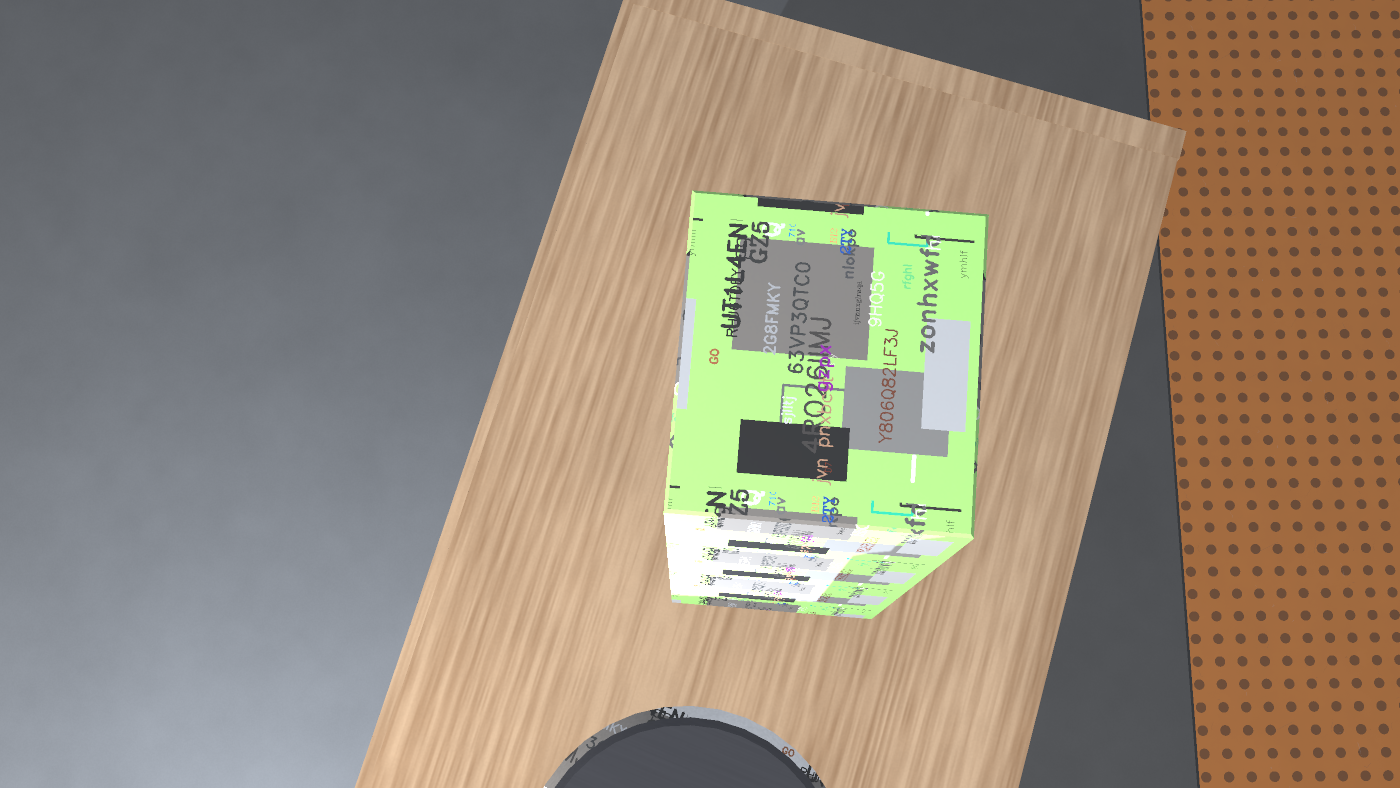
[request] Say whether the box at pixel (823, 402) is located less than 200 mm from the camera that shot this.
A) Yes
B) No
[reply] B
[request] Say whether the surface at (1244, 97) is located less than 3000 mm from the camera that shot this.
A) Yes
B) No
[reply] A
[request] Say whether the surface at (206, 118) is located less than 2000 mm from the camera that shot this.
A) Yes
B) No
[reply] A
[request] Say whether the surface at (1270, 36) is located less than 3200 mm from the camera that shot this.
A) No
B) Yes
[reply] B
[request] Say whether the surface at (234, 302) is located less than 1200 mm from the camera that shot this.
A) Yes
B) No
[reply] A
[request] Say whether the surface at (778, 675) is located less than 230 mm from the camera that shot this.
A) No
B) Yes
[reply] A
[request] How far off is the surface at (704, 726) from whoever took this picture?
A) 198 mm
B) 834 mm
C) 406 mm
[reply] C
